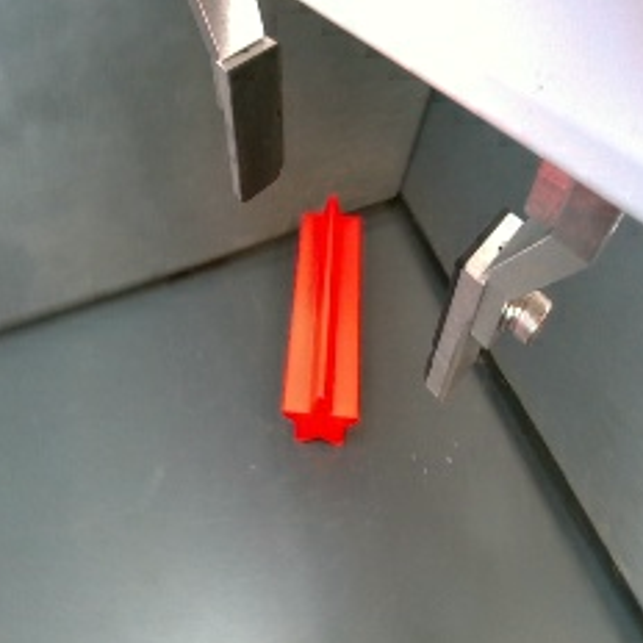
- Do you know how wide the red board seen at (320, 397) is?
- 1.3 in
